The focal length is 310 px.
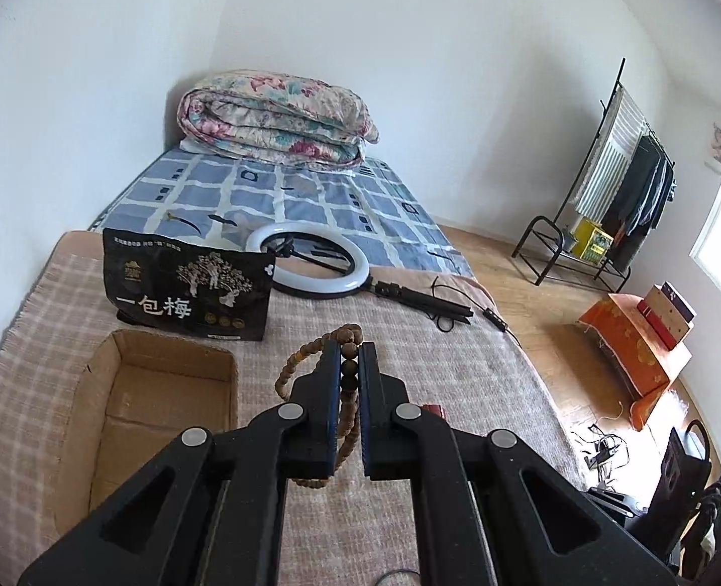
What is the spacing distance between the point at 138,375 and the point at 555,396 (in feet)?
4.365

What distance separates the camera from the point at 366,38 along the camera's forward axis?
113.0 cm

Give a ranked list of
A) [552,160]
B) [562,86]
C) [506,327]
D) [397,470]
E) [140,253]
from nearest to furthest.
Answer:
[397,470] → [140,253] → [506,327] → [562,86] → [552,160]

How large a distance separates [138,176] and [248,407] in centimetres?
80.8

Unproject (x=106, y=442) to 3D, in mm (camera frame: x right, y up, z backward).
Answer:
(-272, -171, -222)

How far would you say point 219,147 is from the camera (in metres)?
0.917

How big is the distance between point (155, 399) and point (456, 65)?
184.0cm

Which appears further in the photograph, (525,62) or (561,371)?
(525,62)

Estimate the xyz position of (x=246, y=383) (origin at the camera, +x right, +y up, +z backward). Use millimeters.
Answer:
(-144, -118, -368)

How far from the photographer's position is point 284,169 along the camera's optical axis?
1.034 metres

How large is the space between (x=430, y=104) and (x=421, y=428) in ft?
5.755

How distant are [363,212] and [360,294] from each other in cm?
43.1

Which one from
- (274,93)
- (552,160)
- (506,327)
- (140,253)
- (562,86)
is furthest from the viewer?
(552,160)

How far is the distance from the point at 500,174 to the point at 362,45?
1.204m

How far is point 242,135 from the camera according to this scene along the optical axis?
0.917 meters

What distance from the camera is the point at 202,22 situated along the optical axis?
72.4cm

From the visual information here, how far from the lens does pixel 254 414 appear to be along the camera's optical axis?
33.9 cm

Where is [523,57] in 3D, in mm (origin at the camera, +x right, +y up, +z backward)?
(1007, 1377, -1258)

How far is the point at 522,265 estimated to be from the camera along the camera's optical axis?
1.958 m

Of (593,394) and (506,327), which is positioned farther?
(593,394)

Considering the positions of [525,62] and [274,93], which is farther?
[525,62]

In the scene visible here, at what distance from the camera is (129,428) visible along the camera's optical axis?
248mm

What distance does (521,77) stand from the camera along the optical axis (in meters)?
1.349
